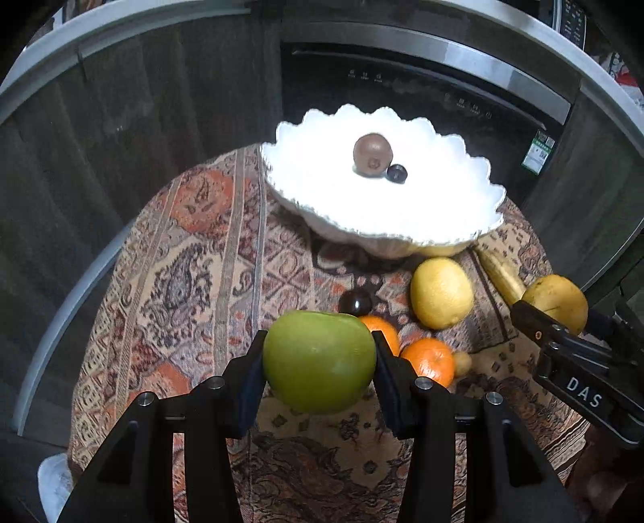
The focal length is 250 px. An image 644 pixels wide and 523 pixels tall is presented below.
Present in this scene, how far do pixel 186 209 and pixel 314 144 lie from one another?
0.194 m

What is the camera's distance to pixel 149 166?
0.331 metres

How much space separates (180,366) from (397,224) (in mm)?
260

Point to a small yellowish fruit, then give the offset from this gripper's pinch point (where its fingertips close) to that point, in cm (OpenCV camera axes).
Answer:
(462, 362), offset (11.7, 3.8, 3.7)

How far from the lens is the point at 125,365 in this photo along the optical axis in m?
0.169

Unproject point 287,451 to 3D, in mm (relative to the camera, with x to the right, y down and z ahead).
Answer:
(-23, 129, 144)

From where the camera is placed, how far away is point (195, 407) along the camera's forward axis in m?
0.061

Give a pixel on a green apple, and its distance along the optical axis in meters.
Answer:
(320, 360), 0.083 meters

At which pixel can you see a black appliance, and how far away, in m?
[403,89], 0.350 m

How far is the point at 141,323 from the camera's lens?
194 mm

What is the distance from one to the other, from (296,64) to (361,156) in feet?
1.122

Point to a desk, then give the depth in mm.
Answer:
[193, 258], 239 mm

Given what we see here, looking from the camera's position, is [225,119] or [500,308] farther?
[225,119]

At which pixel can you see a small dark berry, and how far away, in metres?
(397, 173), 0.293 metres

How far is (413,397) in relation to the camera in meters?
0.071

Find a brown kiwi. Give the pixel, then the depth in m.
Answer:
(372, 150), 0.273 m

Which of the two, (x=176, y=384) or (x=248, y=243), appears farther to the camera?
(x=248, y=243)

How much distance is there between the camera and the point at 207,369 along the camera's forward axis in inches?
7.00

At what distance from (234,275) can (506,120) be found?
0.501m

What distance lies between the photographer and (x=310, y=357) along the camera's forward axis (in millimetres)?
83

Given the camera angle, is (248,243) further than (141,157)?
No

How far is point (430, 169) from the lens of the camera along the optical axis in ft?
1.033

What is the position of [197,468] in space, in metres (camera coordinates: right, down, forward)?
(-0.029, 0.047, 0.040)
